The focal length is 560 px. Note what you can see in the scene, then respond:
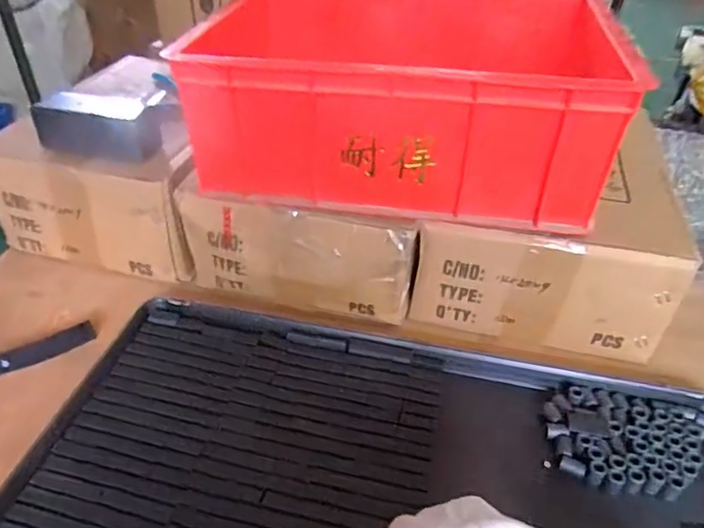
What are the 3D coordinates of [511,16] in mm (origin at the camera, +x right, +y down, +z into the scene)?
(192, -297, 690)

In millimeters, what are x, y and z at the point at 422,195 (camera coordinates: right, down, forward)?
(65, -63, 527)

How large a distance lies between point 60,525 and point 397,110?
42.3 centimetres

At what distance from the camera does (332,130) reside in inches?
19.95

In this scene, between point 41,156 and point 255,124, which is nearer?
point 255,124

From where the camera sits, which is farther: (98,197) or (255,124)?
(98,197)

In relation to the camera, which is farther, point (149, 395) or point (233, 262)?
point (233, 262)

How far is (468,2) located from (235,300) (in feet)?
1.520

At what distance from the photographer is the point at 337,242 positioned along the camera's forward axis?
57.4 cm

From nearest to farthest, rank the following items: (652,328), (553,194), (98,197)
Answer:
(553,194), (652,328), (98,197)

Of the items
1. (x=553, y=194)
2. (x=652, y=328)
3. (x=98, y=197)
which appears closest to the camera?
(x=553, y=194)

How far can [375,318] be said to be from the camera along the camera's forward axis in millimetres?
617

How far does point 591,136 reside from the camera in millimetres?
469

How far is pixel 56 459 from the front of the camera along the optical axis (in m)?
0.452

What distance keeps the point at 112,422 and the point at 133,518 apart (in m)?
0.092

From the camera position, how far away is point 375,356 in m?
0.573

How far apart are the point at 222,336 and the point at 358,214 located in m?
0.190

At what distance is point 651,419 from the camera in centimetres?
51.2

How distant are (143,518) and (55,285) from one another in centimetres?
33.6

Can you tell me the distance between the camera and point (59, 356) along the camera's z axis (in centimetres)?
57.5

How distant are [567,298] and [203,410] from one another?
36.4cm

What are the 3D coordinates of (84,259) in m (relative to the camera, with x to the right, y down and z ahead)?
(-0.324, -0.005, 0.671)

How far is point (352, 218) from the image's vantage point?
55.8 centimetres
